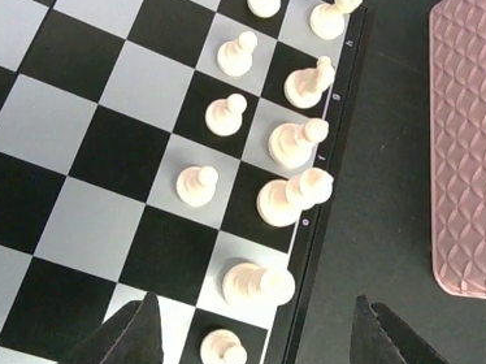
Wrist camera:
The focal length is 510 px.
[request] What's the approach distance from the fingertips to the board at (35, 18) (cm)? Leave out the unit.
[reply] 13.5
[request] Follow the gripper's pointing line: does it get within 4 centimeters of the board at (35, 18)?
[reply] no
